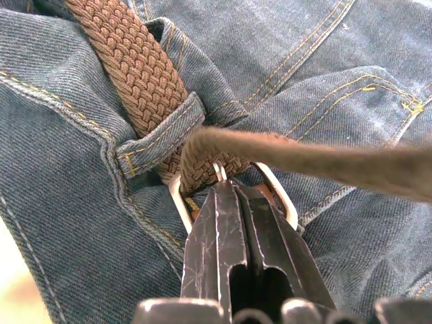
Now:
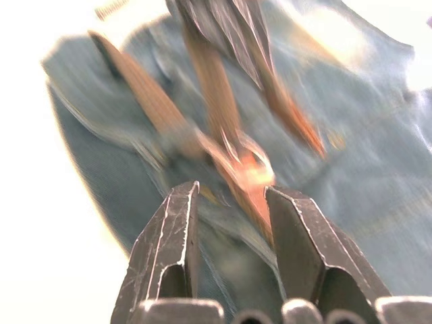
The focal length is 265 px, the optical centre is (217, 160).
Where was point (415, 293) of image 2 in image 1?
out of view
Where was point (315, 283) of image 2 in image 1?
on the gripper
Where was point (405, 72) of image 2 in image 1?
out of view
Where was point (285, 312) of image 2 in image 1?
on the gripper
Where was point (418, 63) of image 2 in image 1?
out of view
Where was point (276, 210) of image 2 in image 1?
on the gripper
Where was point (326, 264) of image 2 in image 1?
on the gripper
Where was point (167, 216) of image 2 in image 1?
on the gripper
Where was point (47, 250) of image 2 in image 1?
out of view
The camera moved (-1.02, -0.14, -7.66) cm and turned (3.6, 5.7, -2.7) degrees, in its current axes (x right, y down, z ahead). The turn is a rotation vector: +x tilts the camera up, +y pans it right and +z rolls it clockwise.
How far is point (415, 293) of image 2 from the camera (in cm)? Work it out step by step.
In image 1: out of view, so can't triangulate
Depth by eye ≈ 20.0 cm
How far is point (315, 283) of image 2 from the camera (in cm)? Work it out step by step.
In image 1: it moves with the camera, so can't triangulate
Depth by eye ≈ 6.2 cm
